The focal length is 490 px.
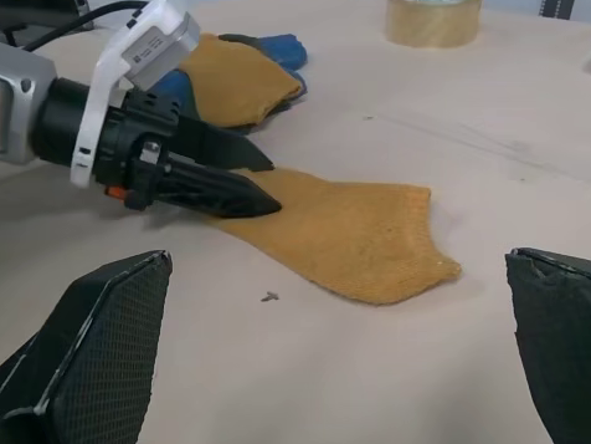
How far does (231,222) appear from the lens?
28.8 centimetres

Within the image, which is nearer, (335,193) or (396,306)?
(396,306)

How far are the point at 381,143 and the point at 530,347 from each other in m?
0.286

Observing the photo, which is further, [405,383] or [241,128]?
[241,128]

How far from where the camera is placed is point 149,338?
89mm

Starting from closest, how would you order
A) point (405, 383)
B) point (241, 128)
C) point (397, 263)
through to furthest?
point (405, 383) < point (397, 263) < point (241, 128)

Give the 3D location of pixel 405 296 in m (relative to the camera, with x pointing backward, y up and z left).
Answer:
(-0.229, -0.035, -0.052)

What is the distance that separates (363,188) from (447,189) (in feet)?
0.174

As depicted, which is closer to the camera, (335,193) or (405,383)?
(405,383)

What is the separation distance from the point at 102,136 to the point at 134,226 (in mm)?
60

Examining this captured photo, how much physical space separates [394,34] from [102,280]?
1.833 ft

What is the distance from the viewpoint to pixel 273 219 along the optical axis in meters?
0.287

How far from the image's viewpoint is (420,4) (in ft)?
1.723

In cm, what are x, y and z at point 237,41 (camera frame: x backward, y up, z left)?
(-49.6, 18.4, 5.9)

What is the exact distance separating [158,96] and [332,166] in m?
0.123

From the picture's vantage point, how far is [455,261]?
246mm

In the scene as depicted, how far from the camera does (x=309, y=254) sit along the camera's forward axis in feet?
0.847

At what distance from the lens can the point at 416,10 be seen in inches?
20.91

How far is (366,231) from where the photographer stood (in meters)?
0.269

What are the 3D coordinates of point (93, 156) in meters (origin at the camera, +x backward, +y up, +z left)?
(-0.254, 0.035, 0.106)

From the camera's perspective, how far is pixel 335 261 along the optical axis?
0.252 m

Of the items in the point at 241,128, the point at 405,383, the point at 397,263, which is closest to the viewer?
the point at 405,383

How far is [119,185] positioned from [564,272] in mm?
238
